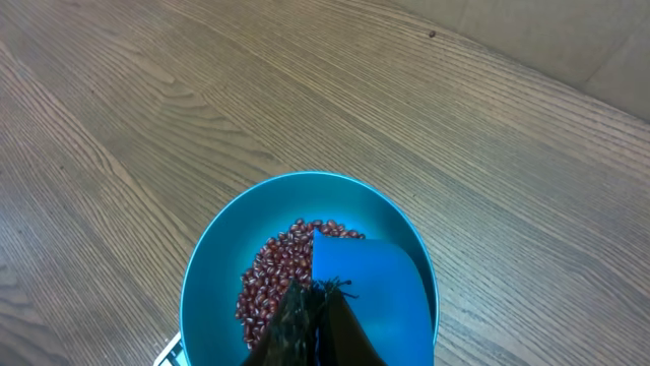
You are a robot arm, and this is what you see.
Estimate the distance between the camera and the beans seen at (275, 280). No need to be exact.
259 mm
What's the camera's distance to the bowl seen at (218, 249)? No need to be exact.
248 mm
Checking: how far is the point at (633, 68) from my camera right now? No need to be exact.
293 mm
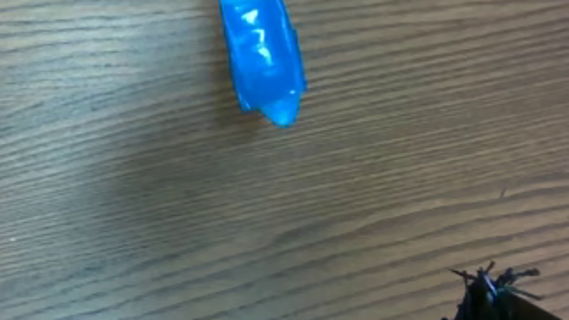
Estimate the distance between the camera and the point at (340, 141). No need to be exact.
313 mm
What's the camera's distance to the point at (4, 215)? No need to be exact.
277 mm
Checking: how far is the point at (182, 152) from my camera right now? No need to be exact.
294 mm
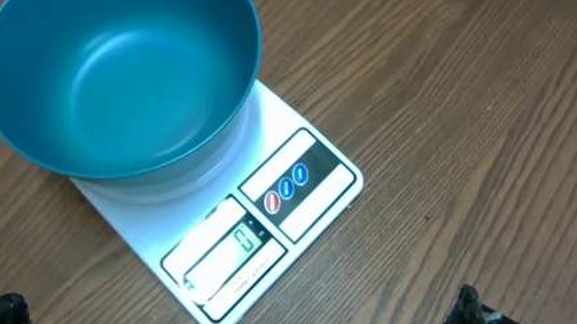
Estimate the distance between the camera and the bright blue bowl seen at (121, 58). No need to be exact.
314 mm
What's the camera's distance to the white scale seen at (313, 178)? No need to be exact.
311 mm
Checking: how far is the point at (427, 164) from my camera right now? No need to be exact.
339 mm
